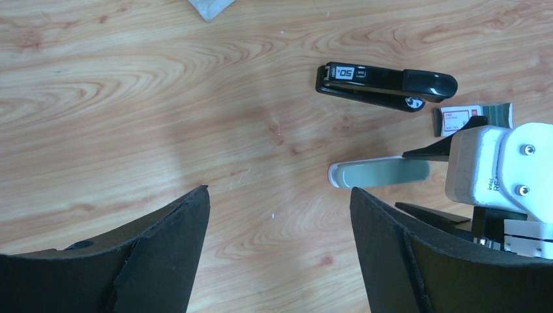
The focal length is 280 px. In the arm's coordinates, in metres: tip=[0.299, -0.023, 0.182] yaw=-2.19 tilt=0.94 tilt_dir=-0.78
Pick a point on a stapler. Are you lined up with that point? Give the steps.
Stapler: at (381, 79)
Spot straight below the gripper: (245, 178)
Gap right in the picture ≈ 0.141 m
Gap up in the picture ≈ 0.108 m
Picture right, in the arm's axes = (cos(yaw), sin(yaw)) = (cos(-2.19), sin(-2.19)) = (-0.580, -0.814)
Picture up, in the arm's axes = (-sin(yaw), cos(yaw)) = (0.814, -0.580)
Move = gap right × picture right + gap up × picture up = 0.141 × (-0.580, -0.814) + 0.108 × (0.814, -0.580) = (0.006, -0.177) m
New position = tip + move = (0.299, -0.023) + (0.006, -0.177) = (0.305, -0.200) m
Distance to move = √(0.006² + (-0.177)²) = 0.177 m
Lined up (within 0.02 m)? 0.177 ≥ 0.02, so no
